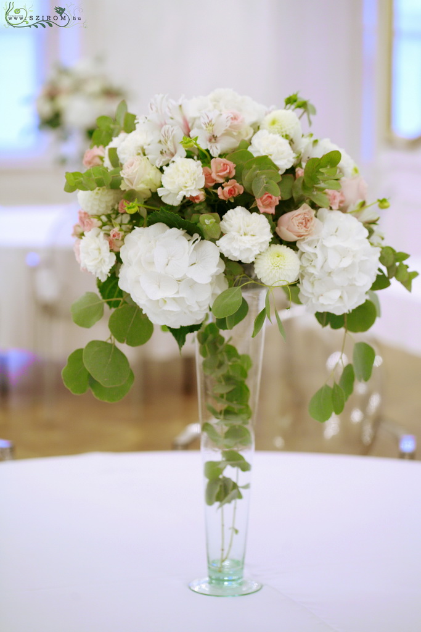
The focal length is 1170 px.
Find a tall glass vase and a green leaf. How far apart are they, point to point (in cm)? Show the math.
Tall glass vase: at (229, 440), depth ≈ 187.6 cm
Green leaf: at (174, 221), depth ≈ 175.8 cm
Gap in the image plane ≈ 35.1 cm
Depth gap = 187.6 − 175.8 = 11.8 cm
Total distance = √(gap in the image plane² + depth gap²) = √(35.1² + 11.8²) = 37.0 cm
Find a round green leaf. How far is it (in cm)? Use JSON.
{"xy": [106, 363], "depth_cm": 186.1}
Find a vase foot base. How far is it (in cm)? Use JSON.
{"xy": [225, 587], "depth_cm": 191.5}
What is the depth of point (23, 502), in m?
2.32
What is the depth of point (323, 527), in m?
2.19
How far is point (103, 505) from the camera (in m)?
2.31
